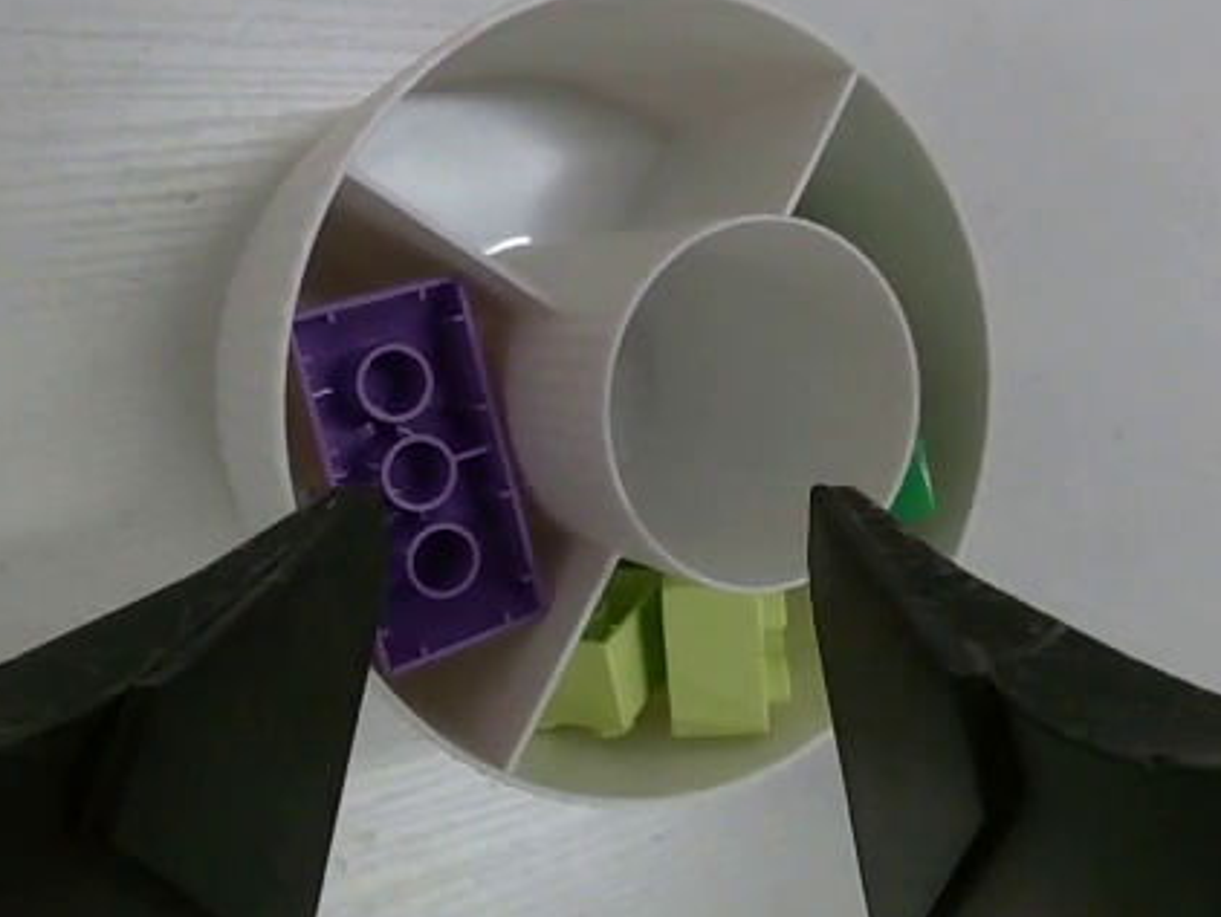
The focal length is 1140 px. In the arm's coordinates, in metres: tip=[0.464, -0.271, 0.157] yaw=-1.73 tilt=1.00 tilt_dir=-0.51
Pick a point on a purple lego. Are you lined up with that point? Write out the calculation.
Purple lego: pixel (426, 472)
Spot straight below the gripper: (447, 485)
Offset right in the image ≈ -0.002 m
Offset up in the image ≈ 0.002 m
Image right, in the arm's axes = (cos(yaw), sin(yaw)) = (cos(-1.73), sin(-1.73)) = (-0.159, -0.987)
Image up, in the arm's axes = (-sin(yaw), cos(yaw)) = (0.987, -0.159)
Move = offset right · image right + offset up · image up = -0.002 · (-0.159, -0.987) + 0.002 · (0.987, -0.159) = (0.002, 0.002) m
Target = tip + move = (0.464, -0.271) + (0.002, 0.002) = (0.466, -0.269) m
Length of the move = √(0.002² + 0.002²) = 0.003 m
Lined up (within 0.02 m)? 0.003 < 0.02, so yes
